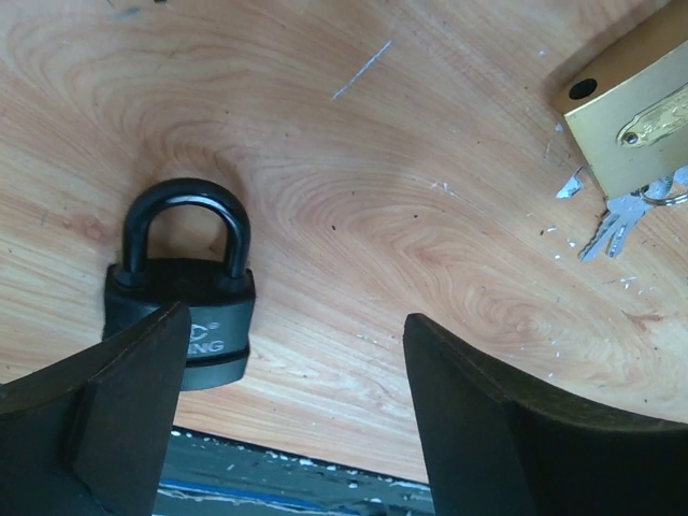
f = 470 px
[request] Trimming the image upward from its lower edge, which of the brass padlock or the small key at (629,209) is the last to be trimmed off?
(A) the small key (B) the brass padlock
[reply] B
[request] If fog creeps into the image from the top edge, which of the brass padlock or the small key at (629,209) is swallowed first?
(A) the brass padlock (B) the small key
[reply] A
